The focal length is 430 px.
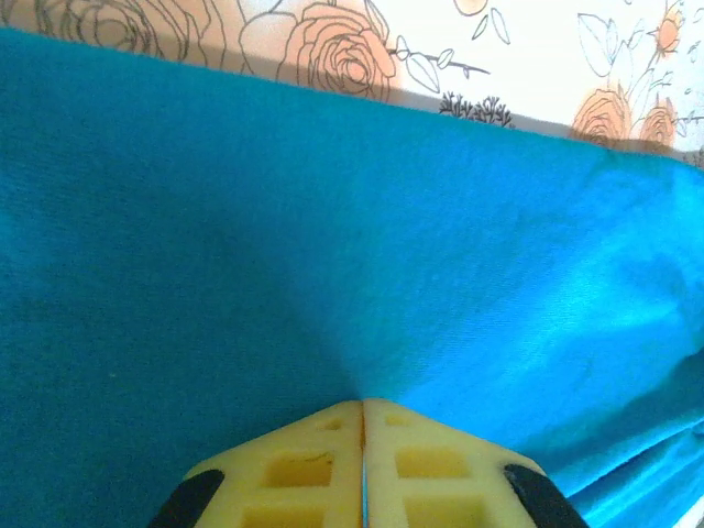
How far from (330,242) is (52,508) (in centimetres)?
6.8

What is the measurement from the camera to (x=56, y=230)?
6.4cm

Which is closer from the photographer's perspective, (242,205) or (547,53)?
(242,205)

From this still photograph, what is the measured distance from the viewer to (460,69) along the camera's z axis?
0.106 meters

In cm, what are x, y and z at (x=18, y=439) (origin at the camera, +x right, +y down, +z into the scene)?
(-5.4, 2.8, 6.8)

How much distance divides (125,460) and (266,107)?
69 millimetres

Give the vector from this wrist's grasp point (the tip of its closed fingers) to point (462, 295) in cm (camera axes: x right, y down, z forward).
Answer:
(2.6, -2.6, 1.9)

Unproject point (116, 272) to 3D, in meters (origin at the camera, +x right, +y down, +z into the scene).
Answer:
(-0.039, 0.001, 0.070)

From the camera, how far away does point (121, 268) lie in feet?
0.231

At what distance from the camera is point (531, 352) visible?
0.457ft

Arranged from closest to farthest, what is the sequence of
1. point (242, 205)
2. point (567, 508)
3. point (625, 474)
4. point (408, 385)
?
point (567, 508) → point (242, 205) → point (408, 385) → point (625, 474)

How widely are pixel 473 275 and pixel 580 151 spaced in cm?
5.5

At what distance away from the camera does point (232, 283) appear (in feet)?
0.263

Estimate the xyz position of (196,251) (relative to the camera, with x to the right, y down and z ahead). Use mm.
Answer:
(-28, -2, 75)

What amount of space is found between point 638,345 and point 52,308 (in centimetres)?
21.6

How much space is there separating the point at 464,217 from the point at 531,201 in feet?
0.085

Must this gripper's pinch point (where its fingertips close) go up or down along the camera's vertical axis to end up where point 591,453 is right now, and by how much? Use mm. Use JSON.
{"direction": "down", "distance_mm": 45}

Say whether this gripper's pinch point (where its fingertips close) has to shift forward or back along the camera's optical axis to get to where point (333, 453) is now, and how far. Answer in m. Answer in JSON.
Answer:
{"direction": "back", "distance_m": 0.024}

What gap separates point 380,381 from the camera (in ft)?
0.336

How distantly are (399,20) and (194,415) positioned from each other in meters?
0.093

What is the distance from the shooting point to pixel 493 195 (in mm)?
111

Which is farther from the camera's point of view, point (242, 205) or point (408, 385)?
point (408, 385)

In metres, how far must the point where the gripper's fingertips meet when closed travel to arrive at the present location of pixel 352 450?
0.025

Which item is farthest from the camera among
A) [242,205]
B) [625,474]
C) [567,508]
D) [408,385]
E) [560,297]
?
[625,474]

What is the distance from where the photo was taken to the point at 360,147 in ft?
0.279

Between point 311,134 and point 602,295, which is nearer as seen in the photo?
point 311,134

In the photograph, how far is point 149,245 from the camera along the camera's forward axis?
0.234ft
